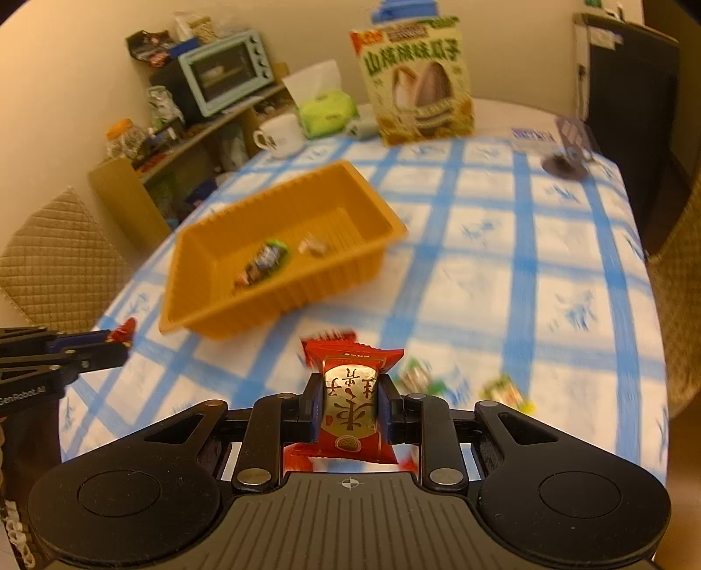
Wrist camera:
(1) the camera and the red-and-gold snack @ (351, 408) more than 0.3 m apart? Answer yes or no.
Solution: No
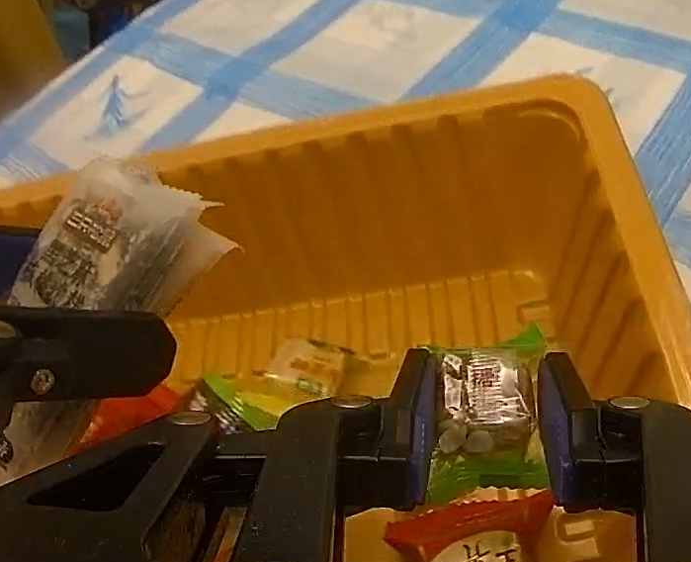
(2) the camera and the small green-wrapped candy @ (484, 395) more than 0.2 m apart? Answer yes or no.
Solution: No
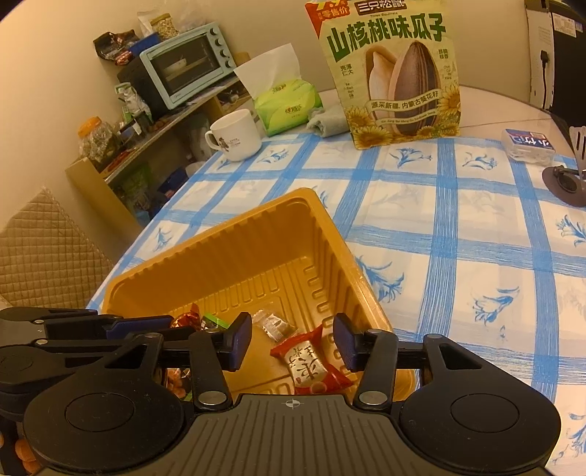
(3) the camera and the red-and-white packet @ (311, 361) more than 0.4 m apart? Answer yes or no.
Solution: No
